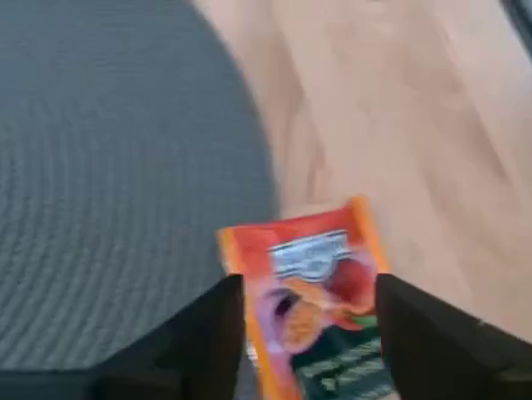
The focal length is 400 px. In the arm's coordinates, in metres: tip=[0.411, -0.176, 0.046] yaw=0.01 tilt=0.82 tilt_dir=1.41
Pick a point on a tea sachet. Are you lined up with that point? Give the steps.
Tea sachet: pixel (317, 307)
Going straight down, the gripper lands at: (289, 319)
Offset right in the picture ≈ 0.011 m
Offset up in the picture ≈ 0.005 m
Picture right, in the arm's axes = (cos(yaw), sin(yaw)) = (cos(0.01), sin(0.01)) = (1.000, 0.010)
Picture up, in the arm's axes = (-sin(yaw), cos(yaw)) = (-0.010, 1.000)
Move = offset right * picture right + offset up * picture up = 0.011 * (1.000, 0.010) + 0.005 * (-0.010, 1.000) = (0.011, 0.005) m
Target = tip + move = (0.411, -0.176) + (0.011, 0.005) = (0.422, -0.171) m
Length of the move = sqrt(0.011^2 + 0.005^2) = 0.012 m
Lined up (within 0.02 m)? 0.012 < 0.02, so yes
